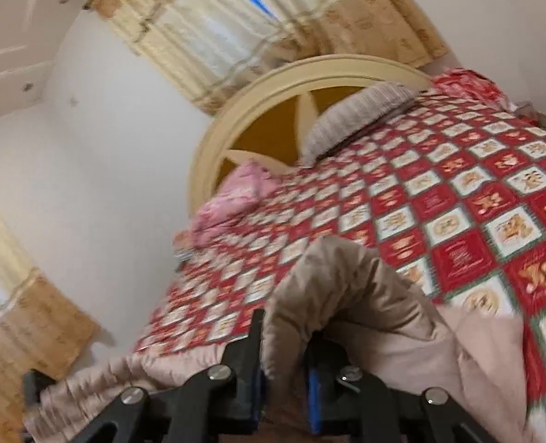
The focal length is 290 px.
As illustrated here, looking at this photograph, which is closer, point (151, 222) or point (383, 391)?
point (383, 391)

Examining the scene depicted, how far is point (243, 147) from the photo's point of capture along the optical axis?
1.657 metres

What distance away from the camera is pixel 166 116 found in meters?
1.710

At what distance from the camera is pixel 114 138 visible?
1.849 meters

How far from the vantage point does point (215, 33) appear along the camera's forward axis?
1.379m

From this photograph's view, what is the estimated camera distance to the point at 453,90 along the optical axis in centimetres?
101.2

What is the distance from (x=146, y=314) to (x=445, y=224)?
201.6 cm

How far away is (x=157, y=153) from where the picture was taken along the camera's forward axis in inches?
72.88

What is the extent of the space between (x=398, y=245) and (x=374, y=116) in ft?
2.695

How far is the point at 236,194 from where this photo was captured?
4.509 feet

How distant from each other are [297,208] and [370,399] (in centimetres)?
91.6

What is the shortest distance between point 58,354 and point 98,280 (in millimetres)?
623

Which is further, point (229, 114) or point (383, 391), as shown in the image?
point (229, 114)

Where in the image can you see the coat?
(335,284)

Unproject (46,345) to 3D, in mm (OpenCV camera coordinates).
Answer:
(-1386, 706, 1168)

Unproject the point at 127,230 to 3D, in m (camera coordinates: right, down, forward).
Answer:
(-1.182, 0.049, 2.084)

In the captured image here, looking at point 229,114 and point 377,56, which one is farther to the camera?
point 229,114

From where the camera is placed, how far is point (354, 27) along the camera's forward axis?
1201 mm
